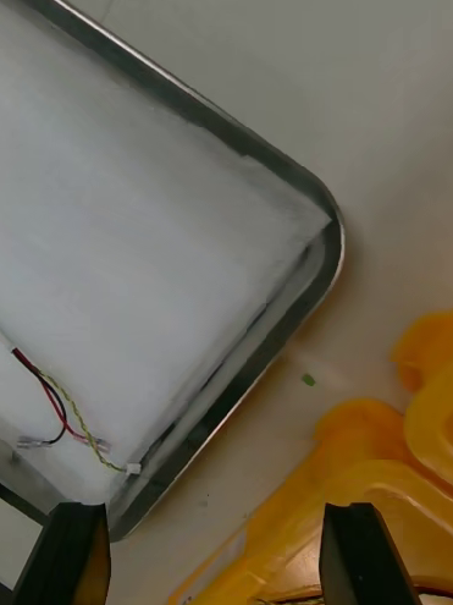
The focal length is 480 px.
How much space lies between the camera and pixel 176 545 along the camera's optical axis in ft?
1.062

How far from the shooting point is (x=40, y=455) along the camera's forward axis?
30.5cm

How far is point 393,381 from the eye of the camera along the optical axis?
263 millimetres

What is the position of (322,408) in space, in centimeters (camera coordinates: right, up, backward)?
(5.4, -6.0, -27.4)

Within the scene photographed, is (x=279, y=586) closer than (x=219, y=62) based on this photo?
No

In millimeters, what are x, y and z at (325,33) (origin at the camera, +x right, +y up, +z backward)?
(45, 121, -212)

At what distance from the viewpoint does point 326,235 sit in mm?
208

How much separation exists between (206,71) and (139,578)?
0.326 m

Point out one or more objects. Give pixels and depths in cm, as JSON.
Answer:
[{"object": "metal tray", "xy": [308, 284], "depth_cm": 21.7}]

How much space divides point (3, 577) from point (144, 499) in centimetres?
17.8

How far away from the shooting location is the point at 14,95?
0.781 feet

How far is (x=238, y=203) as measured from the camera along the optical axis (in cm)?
23.9

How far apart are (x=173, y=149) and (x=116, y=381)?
13.5 cm

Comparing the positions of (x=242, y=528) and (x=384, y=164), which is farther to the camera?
(x=242, y=528)

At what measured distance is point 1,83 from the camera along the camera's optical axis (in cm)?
23.7

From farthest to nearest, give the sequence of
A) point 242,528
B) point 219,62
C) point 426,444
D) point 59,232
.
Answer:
point 242,528 → point 59,232 → point 219,62 → point 426,444

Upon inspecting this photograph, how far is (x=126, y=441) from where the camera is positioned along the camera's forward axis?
29.2 cm

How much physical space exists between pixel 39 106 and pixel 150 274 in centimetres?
10.2
